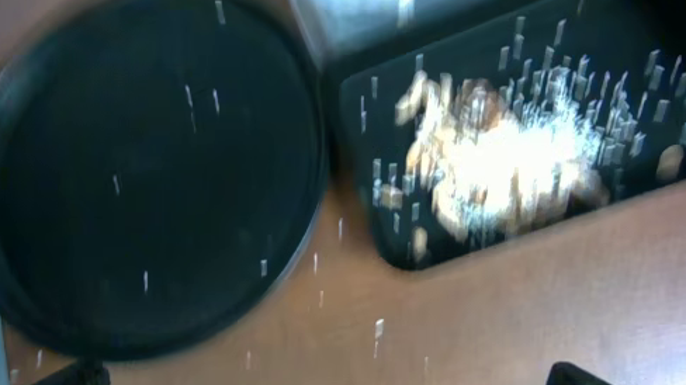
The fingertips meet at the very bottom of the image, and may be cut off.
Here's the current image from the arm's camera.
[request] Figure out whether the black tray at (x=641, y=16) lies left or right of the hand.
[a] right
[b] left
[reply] a
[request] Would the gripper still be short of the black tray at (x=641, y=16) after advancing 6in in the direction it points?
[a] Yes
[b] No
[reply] a
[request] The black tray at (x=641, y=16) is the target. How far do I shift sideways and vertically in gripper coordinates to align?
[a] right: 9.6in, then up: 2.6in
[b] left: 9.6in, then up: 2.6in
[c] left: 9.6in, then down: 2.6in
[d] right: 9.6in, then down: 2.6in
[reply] a
